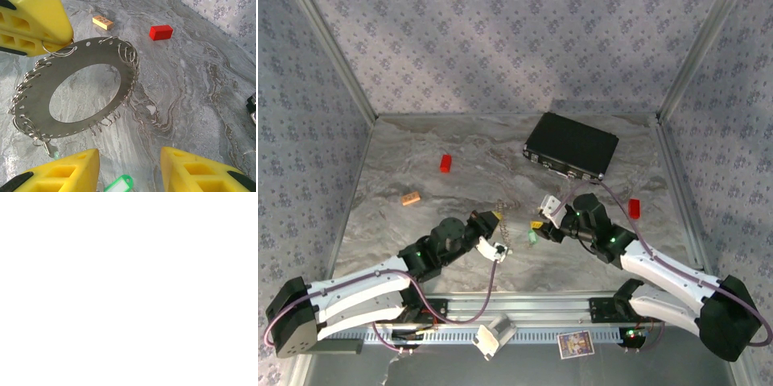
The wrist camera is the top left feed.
measured fingertip distance to the key seen at <119, 186>:
155 millimetres.
